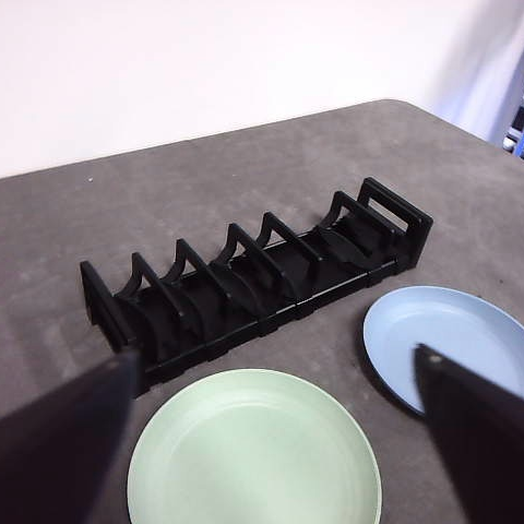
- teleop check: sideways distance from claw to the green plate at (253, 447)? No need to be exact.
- Maybe 2 cm to the left.
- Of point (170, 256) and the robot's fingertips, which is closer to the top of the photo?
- Point (170, 256) is nearer the top of the photo than the robot's fingertips.
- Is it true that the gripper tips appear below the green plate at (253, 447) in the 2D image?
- No.
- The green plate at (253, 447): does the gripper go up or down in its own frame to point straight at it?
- It's down in the gripper's frame.
